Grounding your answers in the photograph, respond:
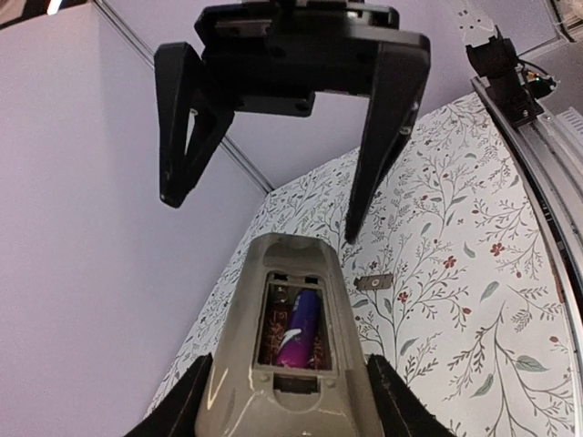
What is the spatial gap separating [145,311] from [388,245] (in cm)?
53.0

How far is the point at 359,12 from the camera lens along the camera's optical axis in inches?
5.29

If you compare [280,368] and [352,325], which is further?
[352,325]

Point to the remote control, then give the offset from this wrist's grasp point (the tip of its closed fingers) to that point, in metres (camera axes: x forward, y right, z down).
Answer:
(290,365), offset (-0.014, 0.000, -0.010)

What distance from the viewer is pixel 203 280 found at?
0.768m

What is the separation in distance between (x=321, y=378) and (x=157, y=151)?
2.750ft

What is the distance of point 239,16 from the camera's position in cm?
13.1

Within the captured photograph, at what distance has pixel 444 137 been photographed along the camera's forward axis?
0.555 metres

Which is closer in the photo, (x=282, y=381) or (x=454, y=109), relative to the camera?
(x=282, y=381)

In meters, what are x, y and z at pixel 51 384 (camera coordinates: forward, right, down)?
(0.409, -0.451, 0.324)

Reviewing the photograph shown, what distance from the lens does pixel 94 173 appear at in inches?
24.92

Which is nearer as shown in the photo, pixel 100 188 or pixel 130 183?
pixel 100 188

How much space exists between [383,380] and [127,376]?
0.658 metres

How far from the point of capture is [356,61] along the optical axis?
120mm

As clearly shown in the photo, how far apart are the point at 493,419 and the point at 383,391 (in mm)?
226

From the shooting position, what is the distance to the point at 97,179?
63.5 cm

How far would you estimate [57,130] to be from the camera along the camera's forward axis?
579 millimetres

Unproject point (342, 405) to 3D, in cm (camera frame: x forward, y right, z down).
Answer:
(6.6, 1.3, 4.7)
